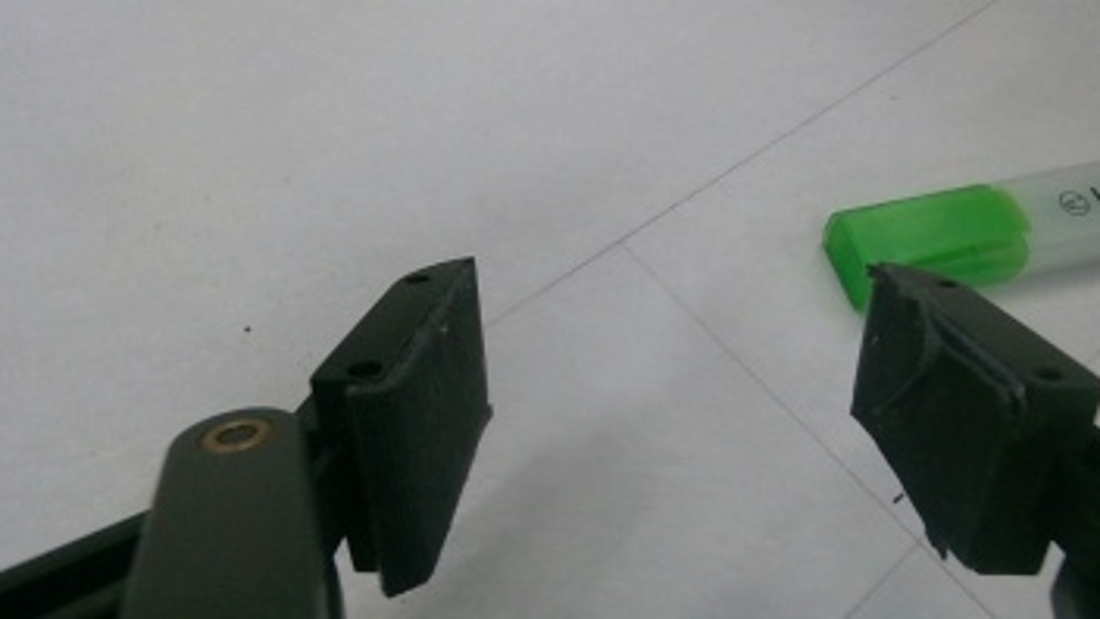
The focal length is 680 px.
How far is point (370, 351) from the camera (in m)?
0.082
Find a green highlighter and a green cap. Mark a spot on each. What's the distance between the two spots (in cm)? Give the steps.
Green highlighter: pixel (989, 232), depth ≈ 15.0 cm
Green cap: pixel (948, 232), depth ≈ 15.0 cm
Offset in the image plane ≈ 0.9 cm
Depth offset = 15.0 - 15.0 = 0.0 cm
Straight-line distance = sqrt(offset in the image plane^2 + depth offset^2) = sqrt(0.9^2 + 0.0^2) = 0.9 cm
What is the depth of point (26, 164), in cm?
16.2
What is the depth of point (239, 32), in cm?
18.7
